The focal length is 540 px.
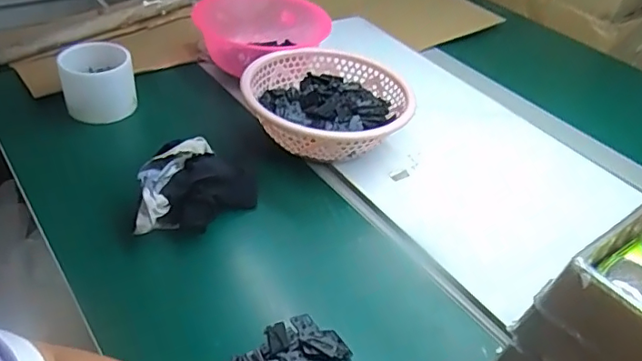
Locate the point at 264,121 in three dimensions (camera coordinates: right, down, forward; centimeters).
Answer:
(-6.5, -6.8, 62.3)

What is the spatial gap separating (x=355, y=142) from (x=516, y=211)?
266 millimetres

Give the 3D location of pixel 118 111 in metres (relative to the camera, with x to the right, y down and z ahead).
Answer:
(-0.256, -0.088, 0.685)

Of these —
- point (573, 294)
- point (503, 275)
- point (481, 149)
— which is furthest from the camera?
point (481, 149)

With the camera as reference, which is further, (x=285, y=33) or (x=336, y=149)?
(x=285, y=33)

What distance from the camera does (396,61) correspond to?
80.3 cm

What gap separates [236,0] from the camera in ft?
2.74

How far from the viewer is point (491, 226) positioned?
693 millimetres

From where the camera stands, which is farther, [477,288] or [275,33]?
[275,33]

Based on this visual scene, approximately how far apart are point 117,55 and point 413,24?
605 millimetres

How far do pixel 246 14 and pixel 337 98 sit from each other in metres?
0.28

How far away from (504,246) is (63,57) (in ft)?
1.95

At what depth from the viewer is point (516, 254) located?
0.69m

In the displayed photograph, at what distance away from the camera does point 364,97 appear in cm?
69.9

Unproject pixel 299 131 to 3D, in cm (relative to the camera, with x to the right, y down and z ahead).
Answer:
(-2.3, -5.2, 57.9)

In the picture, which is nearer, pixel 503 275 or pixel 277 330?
pixel 277 330

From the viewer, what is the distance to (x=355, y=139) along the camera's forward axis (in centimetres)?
58.8

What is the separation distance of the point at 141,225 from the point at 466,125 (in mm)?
448

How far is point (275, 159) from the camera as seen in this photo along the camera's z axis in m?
0.65

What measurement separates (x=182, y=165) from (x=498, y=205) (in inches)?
16.04

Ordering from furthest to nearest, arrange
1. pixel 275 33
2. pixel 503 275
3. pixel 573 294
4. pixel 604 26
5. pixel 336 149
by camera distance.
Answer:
1. pixel 604 26
2. pixel 275 33
3. pixel 503 275
4. pixel 336 149
5. pixel 573 294

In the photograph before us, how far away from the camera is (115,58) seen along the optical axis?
26.34 inches

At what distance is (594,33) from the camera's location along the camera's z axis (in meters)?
1.03
